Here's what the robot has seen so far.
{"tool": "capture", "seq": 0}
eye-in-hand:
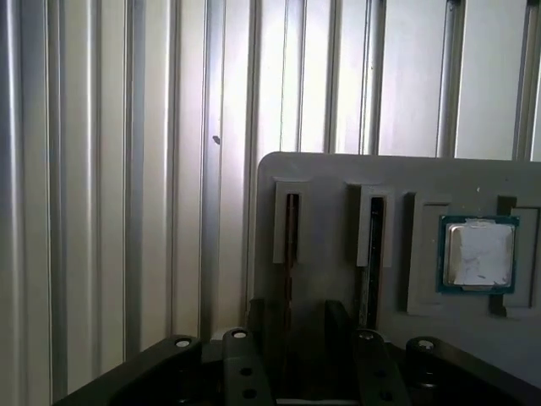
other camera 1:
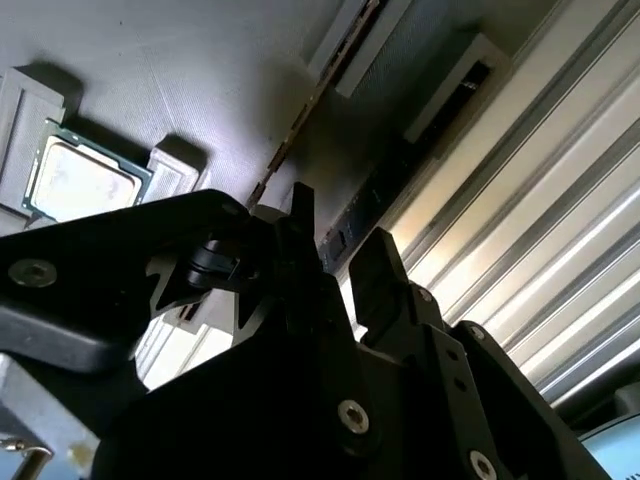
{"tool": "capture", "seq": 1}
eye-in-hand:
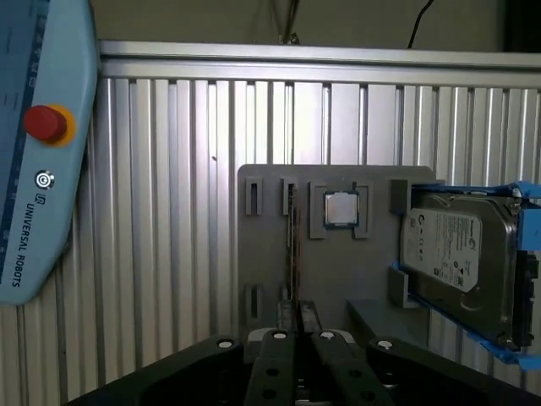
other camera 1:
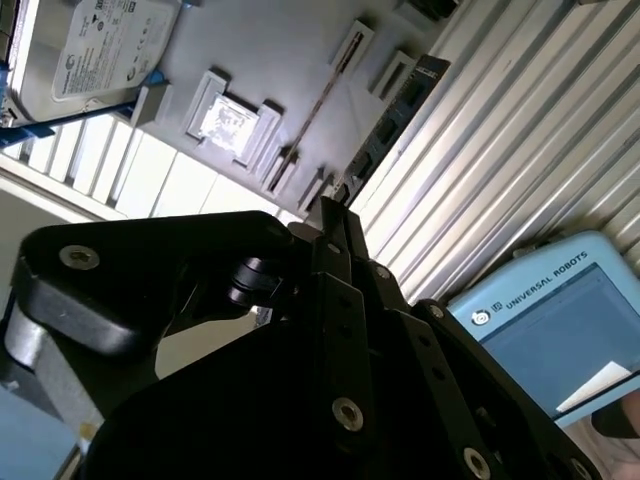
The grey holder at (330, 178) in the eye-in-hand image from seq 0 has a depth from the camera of 16 centimetres.
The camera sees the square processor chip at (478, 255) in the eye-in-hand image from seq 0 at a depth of 15 centimetres.
